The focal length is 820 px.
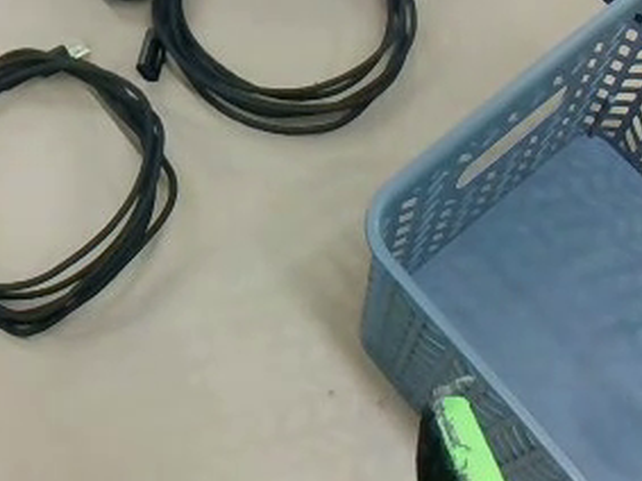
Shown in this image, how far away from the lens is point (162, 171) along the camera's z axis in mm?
455

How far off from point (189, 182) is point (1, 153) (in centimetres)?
11.4

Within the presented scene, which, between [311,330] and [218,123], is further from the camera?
[218,123]

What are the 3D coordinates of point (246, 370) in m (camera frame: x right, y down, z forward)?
(-0.037, 0.067, 0.415)

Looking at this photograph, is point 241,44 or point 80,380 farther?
point 241,44

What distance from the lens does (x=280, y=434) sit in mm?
404

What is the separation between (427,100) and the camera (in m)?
0.489

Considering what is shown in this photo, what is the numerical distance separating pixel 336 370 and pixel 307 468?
0.173 feet

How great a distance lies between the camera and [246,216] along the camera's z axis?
1.475 ft

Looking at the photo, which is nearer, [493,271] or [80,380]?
[80,380]

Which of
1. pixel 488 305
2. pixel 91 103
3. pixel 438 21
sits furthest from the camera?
pixel 438 21

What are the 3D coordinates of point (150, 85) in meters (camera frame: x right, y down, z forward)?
(-0.101, -0.093, 0.480)

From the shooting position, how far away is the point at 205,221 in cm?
44.7

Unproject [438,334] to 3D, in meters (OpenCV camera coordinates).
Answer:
(0.046, 0.036, 0.313)

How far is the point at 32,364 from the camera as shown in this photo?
40.7cm

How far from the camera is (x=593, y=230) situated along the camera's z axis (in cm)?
45.8

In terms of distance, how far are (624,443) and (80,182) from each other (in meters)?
0.333

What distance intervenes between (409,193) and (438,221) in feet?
0.250

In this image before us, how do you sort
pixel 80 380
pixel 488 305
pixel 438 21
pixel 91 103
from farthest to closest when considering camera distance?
pixel 438 21 > pixel 91 103 > pixel 488 305 > pixel 80 380

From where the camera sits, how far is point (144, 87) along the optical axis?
1.569 feet

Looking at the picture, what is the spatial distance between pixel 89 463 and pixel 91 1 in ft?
0.966

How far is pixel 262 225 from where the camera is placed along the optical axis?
448 millimetres

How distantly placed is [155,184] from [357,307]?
0.411ft
